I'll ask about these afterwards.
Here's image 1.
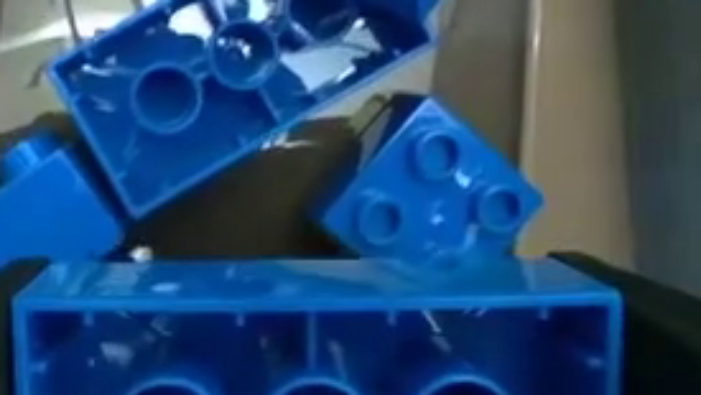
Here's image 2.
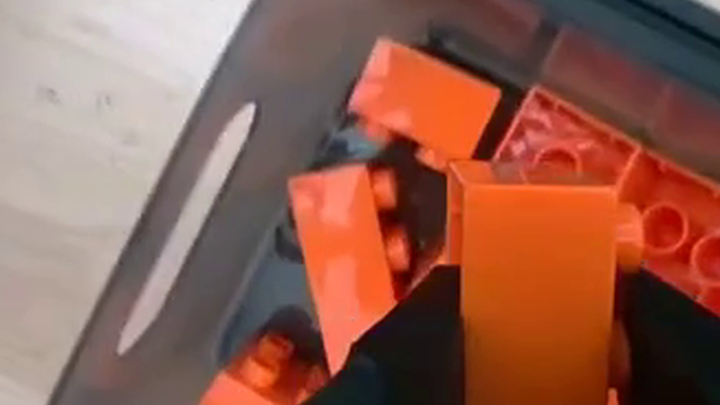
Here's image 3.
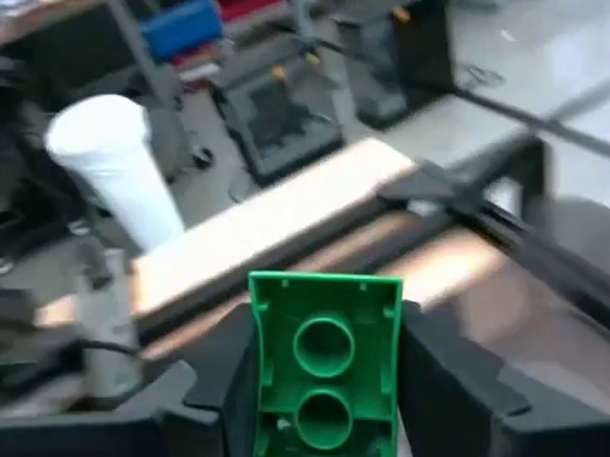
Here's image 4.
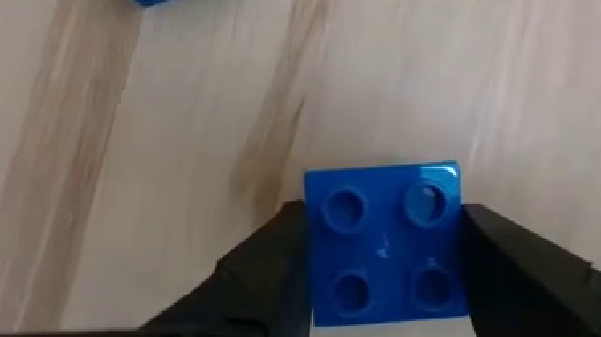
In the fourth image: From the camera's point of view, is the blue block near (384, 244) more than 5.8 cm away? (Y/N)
Y.
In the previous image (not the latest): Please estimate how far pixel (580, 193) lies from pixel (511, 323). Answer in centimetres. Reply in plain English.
The segment joining pixel (580, 193) and pixel (511, 323) has a length of 145.7 cm.
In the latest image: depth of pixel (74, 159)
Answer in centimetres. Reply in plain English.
Relative to the camera, pixel (74, 159) sits at a depth of 14.3 cm.
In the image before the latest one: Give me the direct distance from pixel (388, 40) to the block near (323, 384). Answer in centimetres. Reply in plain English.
Measured point to point, pixel (388, 40) and the block near (323, 384) are 224.5 cm apart.
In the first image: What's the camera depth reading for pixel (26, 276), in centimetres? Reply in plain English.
Pixel (26, 276) lies at roughly 9.3 cm from the camera.
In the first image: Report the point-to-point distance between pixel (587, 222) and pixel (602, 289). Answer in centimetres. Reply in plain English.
Straight-line distance, pixel (587, 222) to pixel (602, 289): 10.1 cm.
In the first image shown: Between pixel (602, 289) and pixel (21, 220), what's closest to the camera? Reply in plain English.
Depth-wise, of pixel (602, 289) and pixel (21, 220), the nearer is pixel (602, 289).
